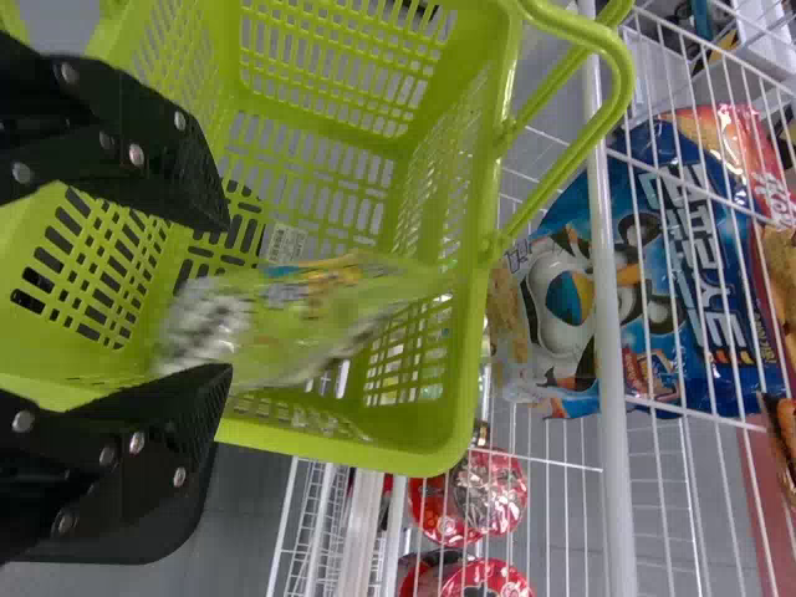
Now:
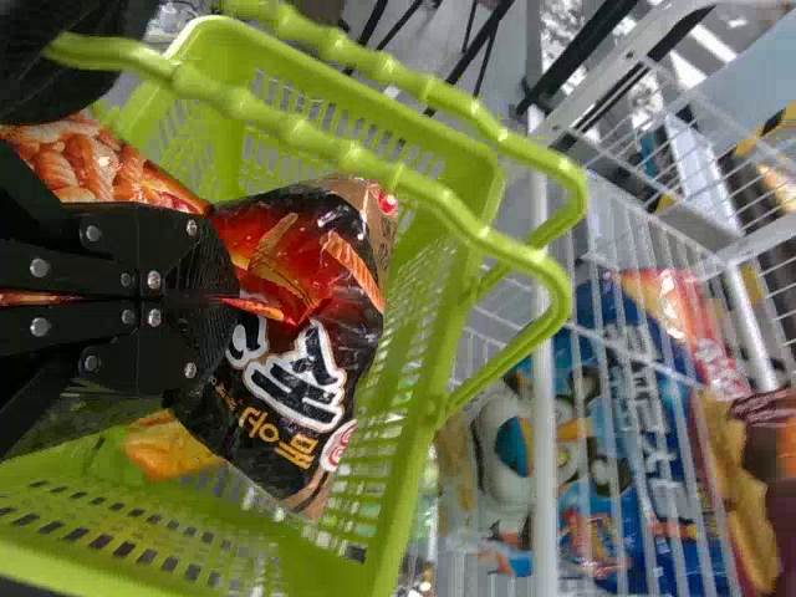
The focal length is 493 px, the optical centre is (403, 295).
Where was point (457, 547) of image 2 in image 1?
[512, 398]
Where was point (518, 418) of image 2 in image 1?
[569, 272]
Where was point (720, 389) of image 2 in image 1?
[781, 222]
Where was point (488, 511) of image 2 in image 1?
[542, 360]
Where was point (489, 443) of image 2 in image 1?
[540, 299]
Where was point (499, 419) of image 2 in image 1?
[549, 275]
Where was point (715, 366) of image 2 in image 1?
[776, 200]
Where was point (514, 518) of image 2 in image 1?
[568, 363]
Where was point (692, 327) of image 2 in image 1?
[752, 162]
